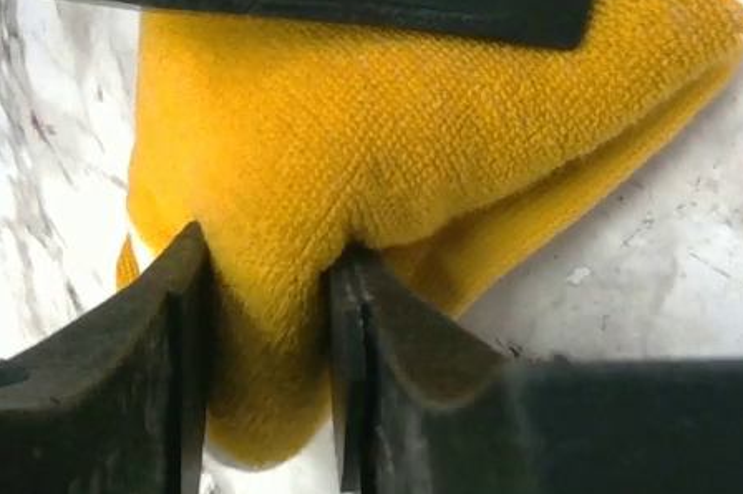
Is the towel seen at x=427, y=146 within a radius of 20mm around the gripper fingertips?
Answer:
No
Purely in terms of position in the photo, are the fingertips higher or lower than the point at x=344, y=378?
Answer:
Higher
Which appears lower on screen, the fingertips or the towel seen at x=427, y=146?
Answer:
The fingertips
